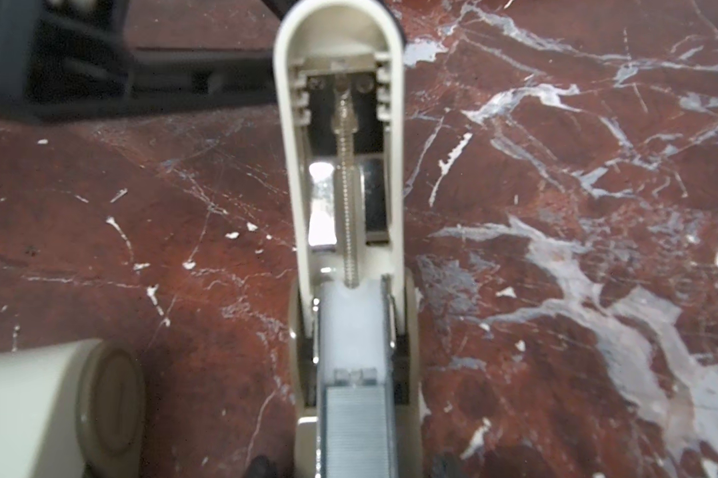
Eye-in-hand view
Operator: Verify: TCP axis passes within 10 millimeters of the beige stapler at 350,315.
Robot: No
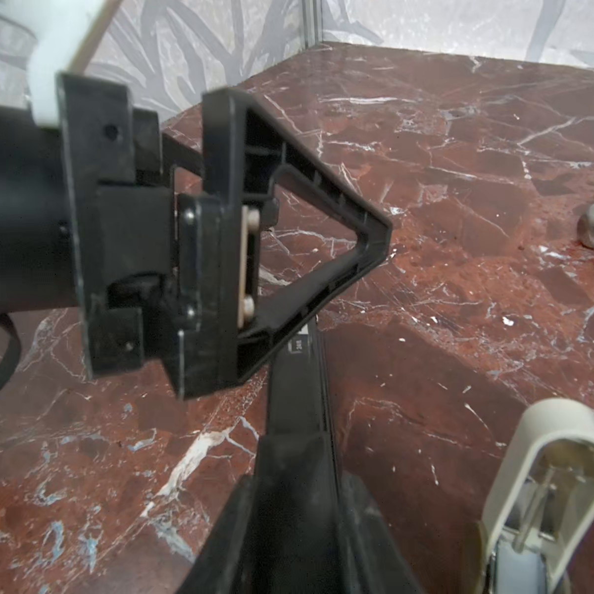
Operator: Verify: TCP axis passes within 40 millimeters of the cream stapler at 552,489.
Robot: No
